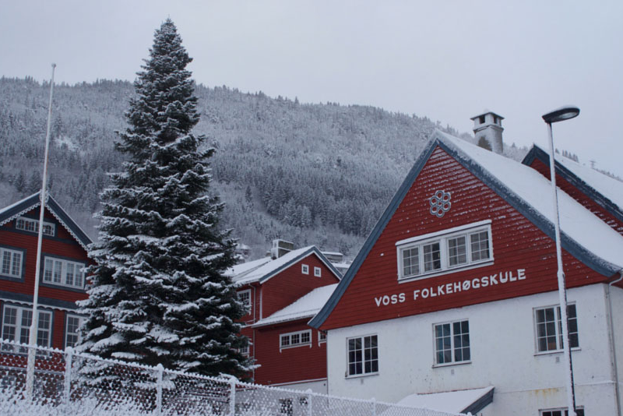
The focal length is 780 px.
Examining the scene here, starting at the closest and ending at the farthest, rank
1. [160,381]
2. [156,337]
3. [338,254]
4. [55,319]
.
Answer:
[160,381]
[156,337]
[55,319]
[338,254]

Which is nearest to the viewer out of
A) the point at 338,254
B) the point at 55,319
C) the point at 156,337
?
the point at 156,337

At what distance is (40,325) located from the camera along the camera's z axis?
134 feet

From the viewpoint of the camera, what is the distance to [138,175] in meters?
30.8

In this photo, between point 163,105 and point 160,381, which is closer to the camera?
point 160,381

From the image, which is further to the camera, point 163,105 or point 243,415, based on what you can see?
point 163,105

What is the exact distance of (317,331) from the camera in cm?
4352

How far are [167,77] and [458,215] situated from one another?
43.2ft

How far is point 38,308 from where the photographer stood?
4100cm

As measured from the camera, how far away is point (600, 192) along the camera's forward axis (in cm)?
2961

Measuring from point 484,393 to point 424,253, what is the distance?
5.78m

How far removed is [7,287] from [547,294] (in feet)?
89.1

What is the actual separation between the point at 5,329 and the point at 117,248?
508 inches

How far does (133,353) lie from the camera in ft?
93.1

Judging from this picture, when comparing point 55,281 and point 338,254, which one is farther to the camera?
point 338,254

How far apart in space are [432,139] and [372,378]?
926cm

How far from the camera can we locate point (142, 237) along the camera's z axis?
29.3m

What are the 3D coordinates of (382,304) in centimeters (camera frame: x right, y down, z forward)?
(269, 363, 2959)

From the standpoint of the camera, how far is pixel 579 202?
30296 millimetres

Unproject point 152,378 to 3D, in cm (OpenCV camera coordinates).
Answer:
(-541, 581, 2649)

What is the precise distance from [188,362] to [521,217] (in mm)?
12632

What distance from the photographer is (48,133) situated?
33324 mm

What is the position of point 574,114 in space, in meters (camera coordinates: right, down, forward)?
(6.73, -2.38, 20.23)
